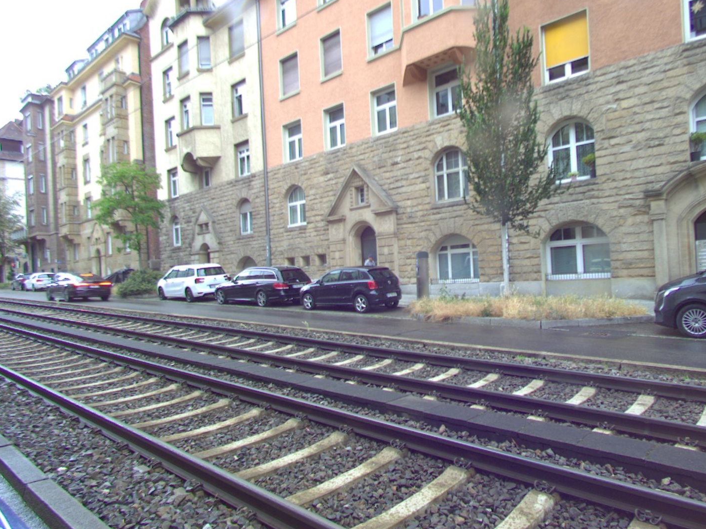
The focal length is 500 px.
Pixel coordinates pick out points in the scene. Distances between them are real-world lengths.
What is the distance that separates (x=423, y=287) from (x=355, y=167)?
7350 millimetres

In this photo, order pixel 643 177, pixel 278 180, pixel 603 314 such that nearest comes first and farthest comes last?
pixel 603 314, pixel 643 177, pixel 278 180

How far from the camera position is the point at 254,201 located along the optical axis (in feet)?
90.6

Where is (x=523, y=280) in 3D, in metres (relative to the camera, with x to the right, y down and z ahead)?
(5.77, 0.52, 16.35)

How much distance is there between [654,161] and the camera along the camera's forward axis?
1344 cm

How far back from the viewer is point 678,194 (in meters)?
13.0

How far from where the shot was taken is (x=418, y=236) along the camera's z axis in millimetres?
19552

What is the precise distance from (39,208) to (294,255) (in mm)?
40871

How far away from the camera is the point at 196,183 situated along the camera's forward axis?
105 feet

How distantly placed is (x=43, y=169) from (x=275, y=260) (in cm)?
4029

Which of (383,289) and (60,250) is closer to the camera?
(383,289)

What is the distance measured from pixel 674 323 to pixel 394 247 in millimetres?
12105

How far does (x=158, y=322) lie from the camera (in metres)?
14.5

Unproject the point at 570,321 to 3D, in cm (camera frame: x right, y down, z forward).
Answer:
(499, 126, 1099)

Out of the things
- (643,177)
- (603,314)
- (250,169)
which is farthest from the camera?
(250,169)

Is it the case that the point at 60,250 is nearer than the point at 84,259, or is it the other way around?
the point at 84,259

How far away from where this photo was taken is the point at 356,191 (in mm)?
22047

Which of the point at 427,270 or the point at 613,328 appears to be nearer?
the point at 613,328

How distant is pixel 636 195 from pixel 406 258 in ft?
29.0

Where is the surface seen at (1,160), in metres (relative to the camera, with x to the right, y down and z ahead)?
(-48.03, -13.87, 72.19)

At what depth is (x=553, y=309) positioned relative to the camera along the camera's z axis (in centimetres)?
1138

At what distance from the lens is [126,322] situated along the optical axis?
629 inches

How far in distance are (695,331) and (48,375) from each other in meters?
11.4
